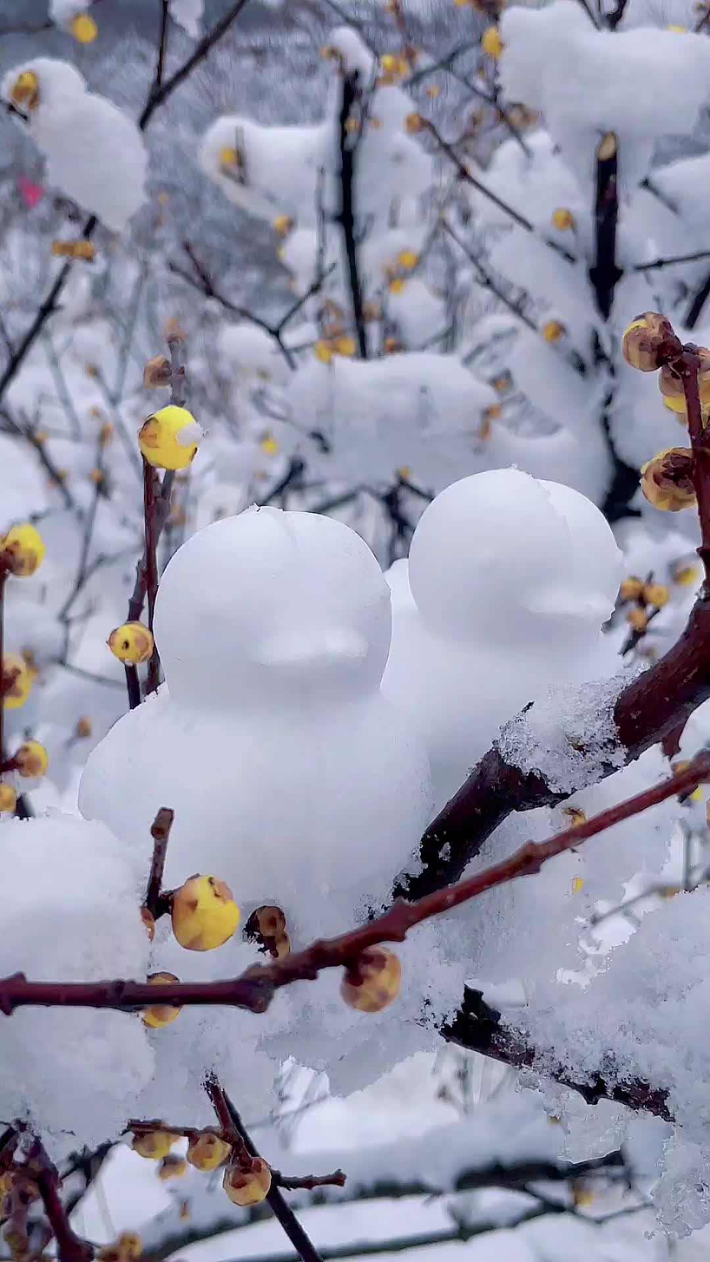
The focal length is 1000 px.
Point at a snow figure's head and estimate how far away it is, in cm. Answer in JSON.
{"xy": [272, 612], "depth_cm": 18.0}
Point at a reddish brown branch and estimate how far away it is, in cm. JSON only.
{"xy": [150, 563], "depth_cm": 23.2}
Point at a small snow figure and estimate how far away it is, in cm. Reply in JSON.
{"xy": [273, 725], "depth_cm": 18.7}
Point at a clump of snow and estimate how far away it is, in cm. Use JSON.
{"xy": [567, 735], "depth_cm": 15.6}
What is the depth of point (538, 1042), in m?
0.210
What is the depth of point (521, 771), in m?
0.161
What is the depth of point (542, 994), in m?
0.215
